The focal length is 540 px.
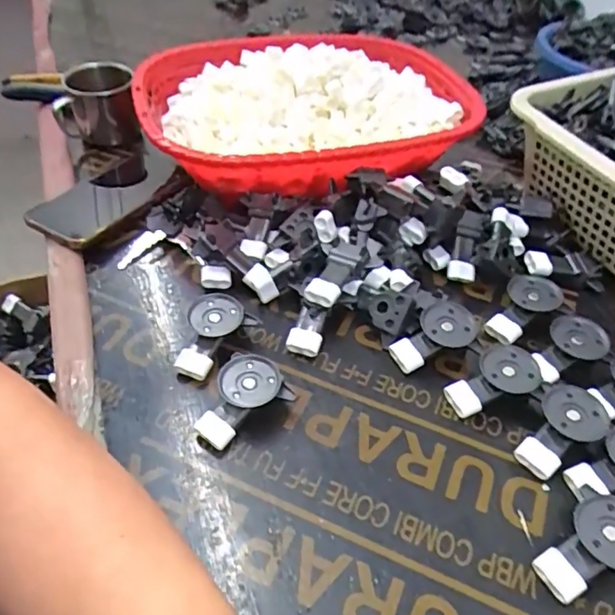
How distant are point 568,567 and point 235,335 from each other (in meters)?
0.272

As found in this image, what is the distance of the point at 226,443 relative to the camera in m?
0.367

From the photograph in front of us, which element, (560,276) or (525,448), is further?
(560,276)

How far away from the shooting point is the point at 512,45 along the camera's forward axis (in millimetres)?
937

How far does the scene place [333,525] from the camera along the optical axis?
0.340 metres

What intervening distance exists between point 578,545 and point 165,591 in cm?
23.9

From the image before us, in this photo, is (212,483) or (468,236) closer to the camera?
(212,483)

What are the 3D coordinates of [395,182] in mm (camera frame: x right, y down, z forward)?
(85, -121, 521)

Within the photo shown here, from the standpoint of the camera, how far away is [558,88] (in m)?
0.535

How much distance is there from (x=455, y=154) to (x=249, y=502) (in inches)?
20.31

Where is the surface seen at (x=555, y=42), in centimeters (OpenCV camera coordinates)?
(32.8, -35.1, 71.4)

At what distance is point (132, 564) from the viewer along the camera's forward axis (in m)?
0.262

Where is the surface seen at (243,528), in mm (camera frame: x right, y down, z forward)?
(-40, 137, 334)

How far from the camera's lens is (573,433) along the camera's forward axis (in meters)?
0.367

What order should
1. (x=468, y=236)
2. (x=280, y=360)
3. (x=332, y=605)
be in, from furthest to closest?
1. (x=468, y=236)
2. (x=280, y=360)
3. (x=332, y=605)

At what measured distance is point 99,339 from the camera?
434 mm

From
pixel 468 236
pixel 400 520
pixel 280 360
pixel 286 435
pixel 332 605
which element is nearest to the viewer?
pixel 332 605

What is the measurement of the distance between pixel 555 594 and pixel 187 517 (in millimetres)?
224

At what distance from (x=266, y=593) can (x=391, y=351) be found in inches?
7.80

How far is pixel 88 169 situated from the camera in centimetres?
60.4

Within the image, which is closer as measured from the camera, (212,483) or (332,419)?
(212,483)

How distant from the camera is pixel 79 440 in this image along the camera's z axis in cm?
32.1

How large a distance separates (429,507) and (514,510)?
0.055 metres
